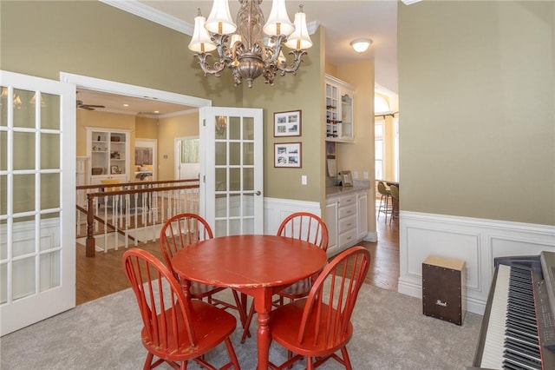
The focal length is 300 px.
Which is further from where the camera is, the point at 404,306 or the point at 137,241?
the point at 137,241

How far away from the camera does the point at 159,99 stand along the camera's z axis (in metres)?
3.37

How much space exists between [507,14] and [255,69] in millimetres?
2115

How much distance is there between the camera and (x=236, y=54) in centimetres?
222

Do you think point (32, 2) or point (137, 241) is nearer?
point (32, 2)

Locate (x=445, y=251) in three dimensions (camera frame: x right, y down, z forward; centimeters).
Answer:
(156, 62, 278)

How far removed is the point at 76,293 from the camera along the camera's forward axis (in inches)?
121

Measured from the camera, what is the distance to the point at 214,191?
3781 millimetres

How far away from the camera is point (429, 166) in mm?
2840

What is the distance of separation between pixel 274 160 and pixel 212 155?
82cm

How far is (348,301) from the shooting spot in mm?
1492

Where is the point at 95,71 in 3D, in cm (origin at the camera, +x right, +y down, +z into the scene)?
(-172, -107, 283)

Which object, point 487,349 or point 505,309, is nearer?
point 487,349

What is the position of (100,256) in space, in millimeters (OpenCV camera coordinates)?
(-2544, 1026, 4289)

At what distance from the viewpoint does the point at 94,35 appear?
9.20ft

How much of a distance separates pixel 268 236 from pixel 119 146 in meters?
8.21

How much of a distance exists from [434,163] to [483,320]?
184 cm

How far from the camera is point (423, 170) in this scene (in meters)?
2.88

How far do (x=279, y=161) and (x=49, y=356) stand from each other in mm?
2897

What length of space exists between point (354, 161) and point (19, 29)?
4.48 m

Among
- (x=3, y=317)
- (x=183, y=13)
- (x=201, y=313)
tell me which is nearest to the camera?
(x=201, y=313)

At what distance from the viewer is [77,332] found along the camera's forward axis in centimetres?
233

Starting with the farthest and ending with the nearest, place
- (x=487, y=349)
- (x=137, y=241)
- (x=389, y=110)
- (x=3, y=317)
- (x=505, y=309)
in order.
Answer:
(x=389, y=110), (x=137, y=241), (x=3, y=317), (x=505, y=309), (x=487, y=349)
